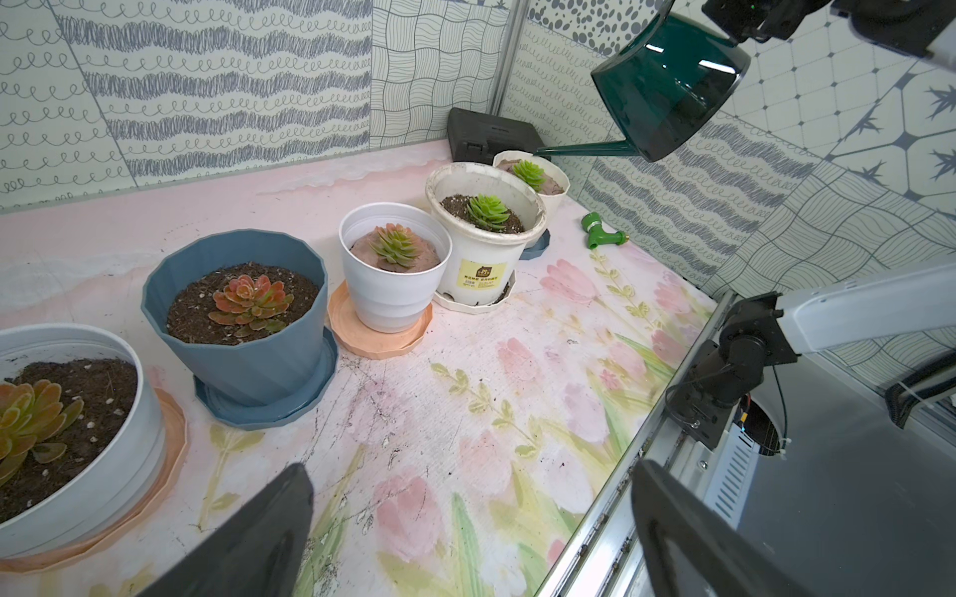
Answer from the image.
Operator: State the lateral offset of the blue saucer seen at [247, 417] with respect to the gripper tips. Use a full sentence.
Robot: The arm's lateral step to align the jaws with the blue saucer seen at [247, 417] is 0.221 m to the left.
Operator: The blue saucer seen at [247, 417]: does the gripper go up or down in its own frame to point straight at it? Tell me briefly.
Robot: Move down.
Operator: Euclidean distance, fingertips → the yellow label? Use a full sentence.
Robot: The yellow label is located 0.369 m from the end effector's fingertips.
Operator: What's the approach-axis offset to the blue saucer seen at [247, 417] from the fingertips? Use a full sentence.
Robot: The forward distance from the fingertips along the gripper's pointing direction to the blue saucer seen at [247, 417] is 0.180 m.
